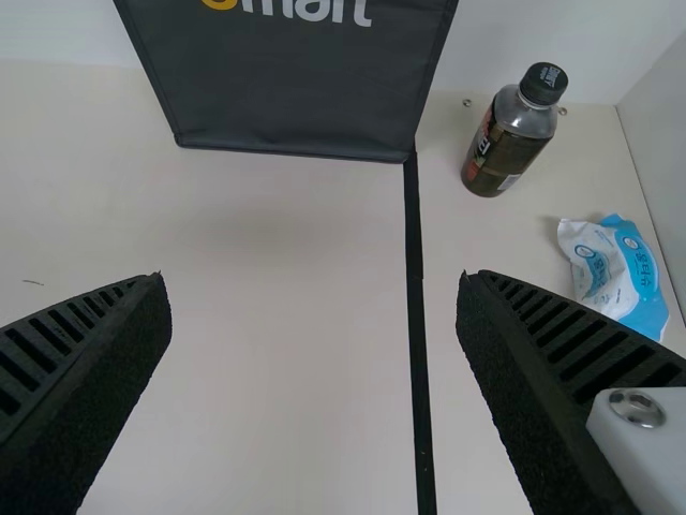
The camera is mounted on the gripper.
To give the dark bottle at (509, 134) more sideways clearance from the blue-white packet at (616, 268), which way should the dark bottle at (509, 134) be slid in the image, left or right?
left
A person stands across from the camera looking straight at it. To that person, is the dark bottle at (509, 134) on the right or left side of the blue-white packet at (616, 268)?
right
